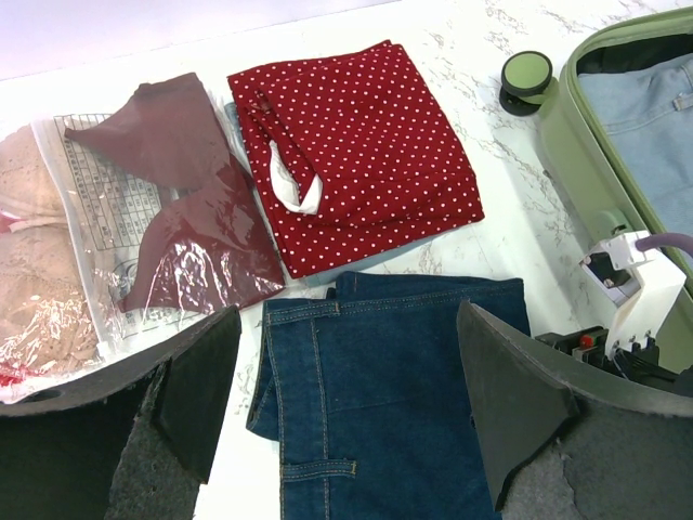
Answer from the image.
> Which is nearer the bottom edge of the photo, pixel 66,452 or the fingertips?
Pixel 66,452 is nearer the bottom of the photo than the fingertips.
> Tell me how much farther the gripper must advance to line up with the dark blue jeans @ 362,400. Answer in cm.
Around 5.8 cm to go.
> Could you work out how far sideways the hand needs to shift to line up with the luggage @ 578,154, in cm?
Just about 21.8 cm right.
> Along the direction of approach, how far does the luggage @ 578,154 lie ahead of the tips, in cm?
Around 25.4 cm to go.
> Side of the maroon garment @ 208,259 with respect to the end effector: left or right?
Left.
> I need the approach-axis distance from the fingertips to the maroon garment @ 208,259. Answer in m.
Roughly 0.181 m.
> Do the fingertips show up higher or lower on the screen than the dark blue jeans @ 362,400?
In the shot, the fingertips appear higher than the dark blue jeans @ 362,400.
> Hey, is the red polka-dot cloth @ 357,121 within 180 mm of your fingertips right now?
No
